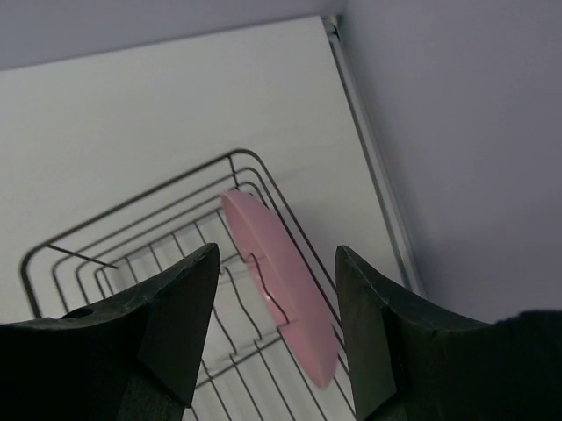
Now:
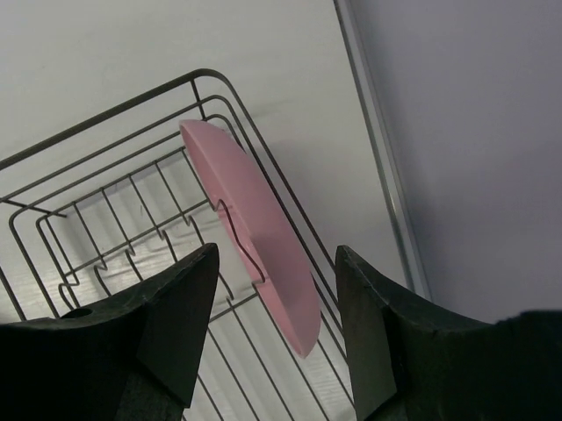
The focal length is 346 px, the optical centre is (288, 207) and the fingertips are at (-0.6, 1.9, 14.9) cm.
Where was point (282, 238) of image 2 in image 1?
[302, 284]
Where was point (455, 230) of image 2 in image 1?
[458, 277]
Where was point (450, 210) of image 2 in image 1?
[452, 259]
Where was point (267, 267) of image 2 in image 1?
[290, 311]
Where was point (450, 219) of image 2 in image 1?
[453, 268]
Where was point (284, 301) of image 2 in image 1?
[304, 340]
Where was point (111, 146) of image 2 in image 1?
[160, 210]
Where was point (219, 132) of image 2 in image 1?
[249, 196]
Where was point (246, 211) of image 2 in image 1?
[271, 259]
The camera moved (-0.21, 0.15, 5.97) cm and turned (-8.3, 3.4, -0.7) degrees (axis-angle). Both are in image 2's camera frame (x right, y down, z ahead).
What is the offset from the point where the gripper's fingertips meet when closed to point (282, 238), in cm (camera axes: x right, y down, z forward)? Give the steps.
Match in image 1: (302, 284)
Lens distortion: small
Without the rotation = (302, 284) rotated by (8.3, -3.4, 0.7) degrees = (281, 233)
Shift in y = 233 - 238 = -5 px, too small to triangulate
Estimated depth ≈ 18.1 cm
Right of the camera = (x - centre x) * depth / focal length = (282 - 288) * 18.1 / 346 = -0.3 cm
Down from the camera = (y - centre y) * depth / focal length = (238 - 207) * 18.1 / 346 = 1.6 cm
Offset = (right, down, depth) - fingertips = (-0.3, 1.6, 18.1) - (-0.6, 1.9, 14.9) = (0.3, -0.3, 3.2) cm
Between the fingers? no
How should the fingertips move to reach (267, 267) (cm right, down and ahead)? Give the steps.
Match in image 1: (290, 311)
Lens distortion: small, but there's too little parallax to triangulate reliably
Estimated depth ≈ 17.7 cm
Right of the camera = (x - centre x) * depth / focal length = (267 - 288) * 17.7 / 346 = -1.1 cm
Down from the camera = (y - centre y) * depth / focal length = (267 - 207) * 17.7 / 346 = 3.1 cm
Offset = (right, down, depth) - fingertips = (-1.1, 3.1, 17.7) - (-0.6, 1.9, 14.9) = (-0.5, 1.2, 2.8) cm
Between the fingers? no
